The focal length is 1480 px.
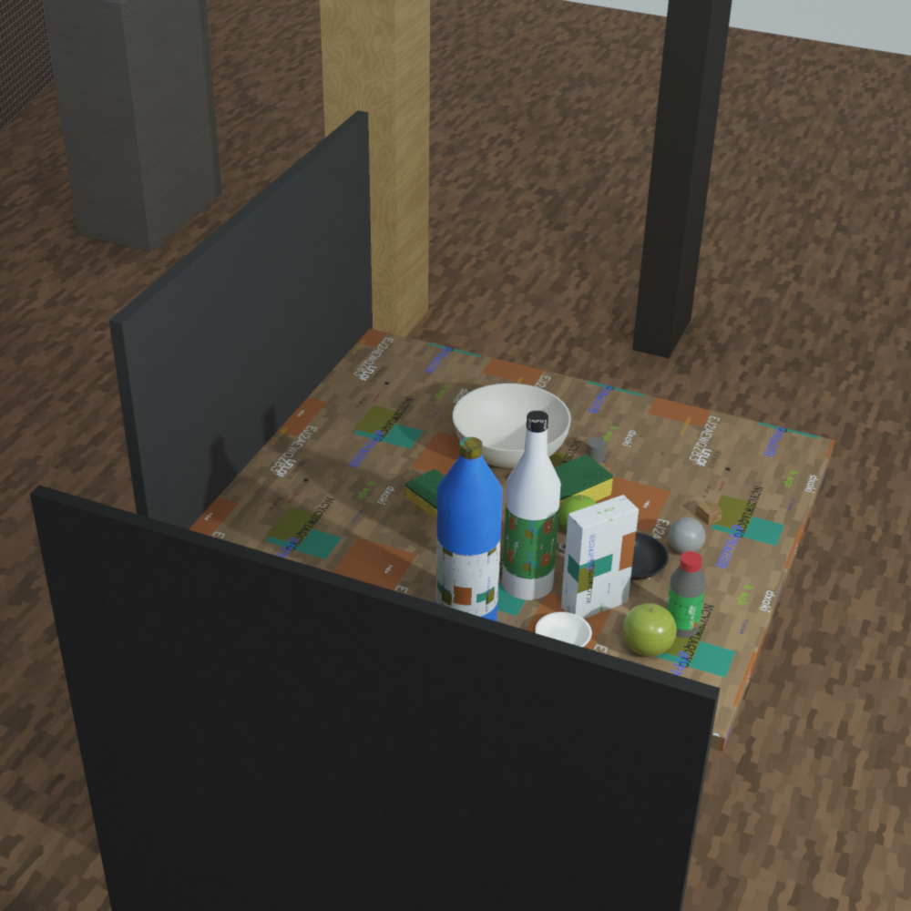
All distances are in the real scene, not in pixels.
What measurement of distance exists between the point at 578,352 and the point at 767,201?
1.201 m

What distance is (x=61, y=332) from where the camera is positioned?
14.088 ft

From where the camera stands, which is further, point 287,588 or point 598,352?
point 598,352

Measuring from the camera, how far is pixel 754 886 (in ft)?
9.076

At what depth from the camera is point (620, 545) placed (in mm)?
2086

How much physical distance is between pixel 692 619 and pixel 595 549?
173mm

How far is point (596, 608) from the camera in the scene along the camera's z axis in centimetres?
213.6

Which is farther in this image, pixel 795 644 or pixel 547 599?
pixel 795 644

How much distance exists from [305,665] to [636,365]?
2.492m

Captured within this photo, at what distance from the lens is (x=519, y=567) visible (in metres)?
2.133

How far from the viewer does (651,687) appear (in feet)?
5.405

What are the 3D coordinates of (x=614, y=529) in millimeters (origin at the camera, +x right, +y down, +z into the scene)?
(221, 103, 2060)

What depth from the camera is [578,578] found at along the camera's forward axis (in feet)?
6.825

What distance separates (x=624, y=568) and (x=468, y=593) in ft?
0.776

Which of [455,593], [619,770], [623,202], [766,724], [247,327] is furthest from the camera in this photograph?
[623,202]

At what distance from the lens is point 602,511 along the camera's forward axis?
6.746 ft

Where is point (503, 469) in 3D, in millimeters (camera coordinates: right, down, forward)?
(78, 23, 2420)
